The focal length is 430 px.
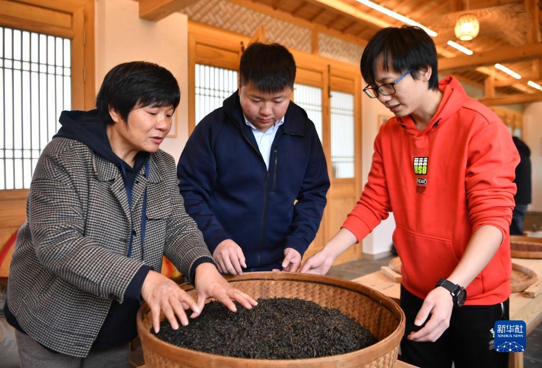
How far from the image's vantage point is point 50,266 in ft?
3.14

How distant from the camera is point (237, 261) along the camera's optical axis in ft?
4.13

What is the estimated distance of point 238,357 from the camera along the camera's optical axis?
875 millimetres

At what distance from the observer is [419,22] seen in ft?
17.0

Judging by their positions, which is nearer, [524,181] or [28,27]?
[28,27]

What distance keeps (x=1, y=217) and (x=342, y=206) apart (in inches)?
165

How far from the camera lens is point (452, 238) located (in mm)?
1212

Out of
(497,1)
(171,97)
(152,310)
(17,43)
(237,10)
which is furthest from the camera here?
(497,1)

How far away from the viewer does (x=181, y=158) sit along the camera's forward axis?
61.6 inches

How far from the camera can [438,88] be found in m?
1.29

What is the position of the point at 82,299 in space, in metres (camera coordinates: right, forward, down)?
(-0.48, 1.09, 0.30)

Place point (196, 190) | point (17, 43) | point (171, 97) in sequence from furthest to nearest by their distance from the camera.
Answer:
point (17, 43) → point (196, 190) → point (171, 97)

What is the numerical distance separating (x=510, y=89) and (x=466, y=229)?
1287 centimetres

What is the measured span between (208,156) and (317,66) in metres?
4.29

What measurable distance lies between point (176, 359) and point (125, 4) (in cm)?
325

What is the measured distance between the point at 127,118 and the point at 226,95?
339 centimetres

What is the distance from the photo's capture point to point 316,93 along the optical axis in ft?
18.3

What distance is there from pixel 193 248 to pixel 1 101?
2531 millimetres

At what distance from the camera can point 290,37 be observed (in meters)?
5.14

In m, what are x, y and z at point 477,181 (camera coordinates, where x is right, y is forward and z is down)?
(0.54, 1.12, -0.01)

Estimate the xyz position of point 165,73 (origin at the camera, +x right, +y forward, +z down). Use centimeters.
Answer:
(-28, 114, -29)

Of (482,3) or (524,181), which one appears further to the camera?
(482,3)

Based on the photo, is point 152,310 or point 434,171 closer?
point 152,310
